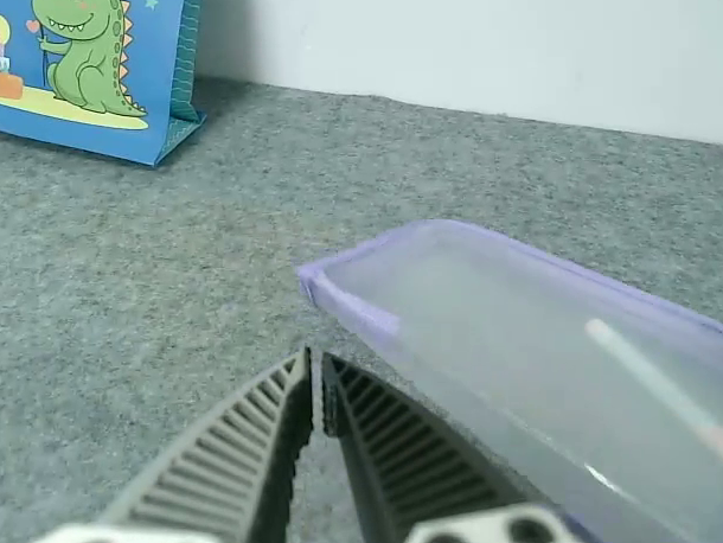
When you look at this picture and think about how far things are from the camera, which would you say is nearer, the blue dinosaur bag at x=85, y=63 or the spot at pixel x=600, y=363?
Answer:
Pretty sure it's the spot at pixel x=600, y=363.
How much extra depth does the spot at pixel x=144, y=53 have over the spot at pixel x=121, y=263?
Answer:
Close to 1.9 inches.
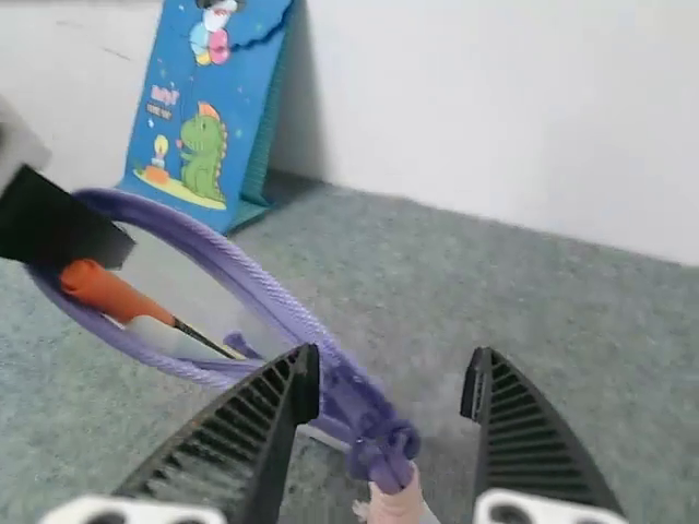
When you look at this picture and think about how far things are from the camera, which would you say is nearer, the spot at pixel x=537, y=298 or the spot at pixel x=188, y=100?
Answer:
Pretty sure it's the spot at pixel x=537, y=298.
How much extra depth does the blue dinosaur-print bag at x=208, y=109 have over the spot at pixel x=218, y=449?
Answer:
Close to 17.7 inches.
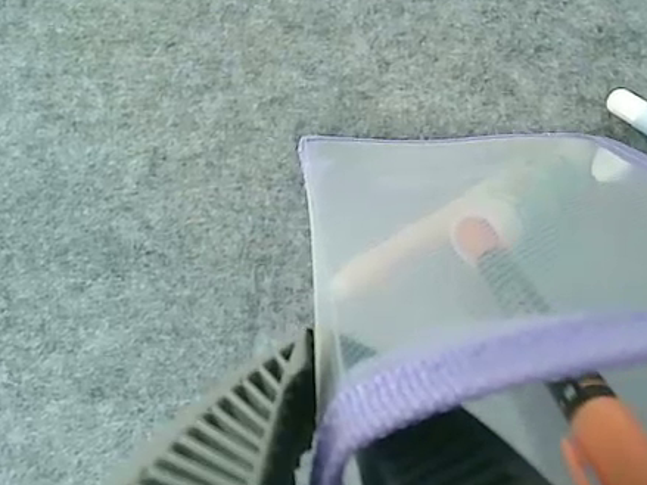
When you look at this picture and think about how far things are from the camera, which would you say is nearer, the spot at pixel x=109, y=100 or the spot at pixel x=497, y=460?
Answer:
Pretty sure it's the spot at pixel x=497, y=460.
